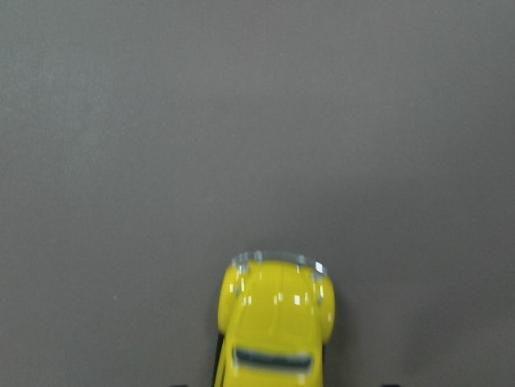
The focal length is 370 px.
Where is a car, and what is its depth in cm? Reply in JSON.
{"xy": [276, 302], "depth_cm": 15.0}
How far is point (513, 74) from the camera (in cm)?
21.6
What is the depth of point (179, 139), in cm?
19.9
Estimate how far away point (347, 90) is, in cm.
20.9
